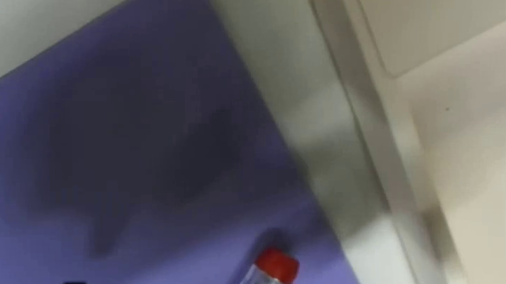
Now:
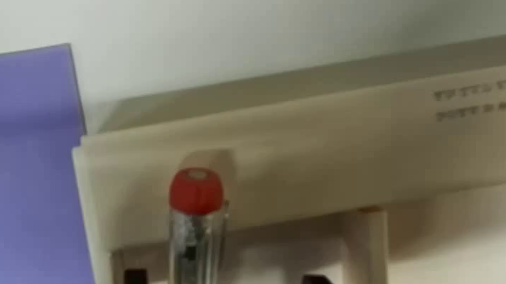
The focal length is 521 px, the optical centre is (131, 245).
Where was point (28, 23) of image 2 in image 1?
out of view
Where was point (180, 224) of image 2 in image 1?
moved
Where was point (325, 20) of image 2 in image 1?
out of view
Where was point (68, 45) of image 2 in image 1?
out of view
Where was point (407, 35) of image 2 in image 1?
out of view
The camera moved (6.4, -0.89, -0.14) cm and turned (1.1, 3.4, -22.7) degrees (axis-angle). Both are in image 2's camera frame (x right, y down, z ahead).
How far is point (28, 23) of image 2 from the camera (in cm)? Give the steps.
In image 1: out of view, so can't triangulate
Depth ~ 17.3 cm
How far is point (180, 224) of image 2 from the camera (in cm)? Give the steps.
In image 1: it moved, so can't triangulate
Depth ~ 15.6 cm
